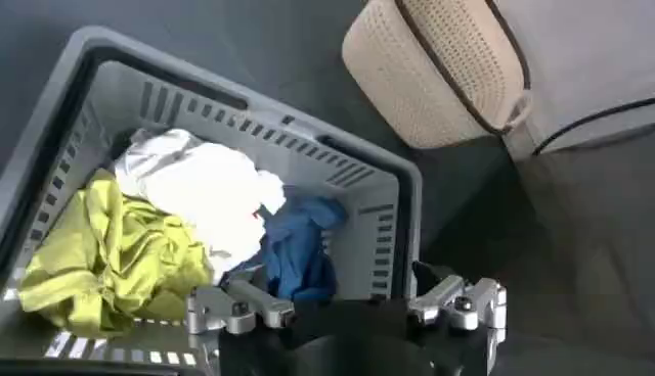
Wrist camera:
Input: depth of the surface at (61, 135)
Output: 12.4 inches
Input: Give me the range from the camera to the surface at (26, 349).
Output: 11.8 inches
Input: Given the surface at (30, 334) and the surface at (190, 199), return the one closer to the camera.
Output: The surface at (30, 334)
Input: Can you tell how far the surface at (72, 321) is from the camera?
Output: 12.0 inches
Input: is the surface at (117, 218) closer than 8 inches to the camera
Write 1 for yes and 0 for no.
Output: 0
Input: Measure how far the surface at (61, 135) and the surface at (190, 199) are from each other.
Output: 5.4 inches
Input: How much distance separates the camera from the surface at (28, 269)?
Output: 11.8 inches
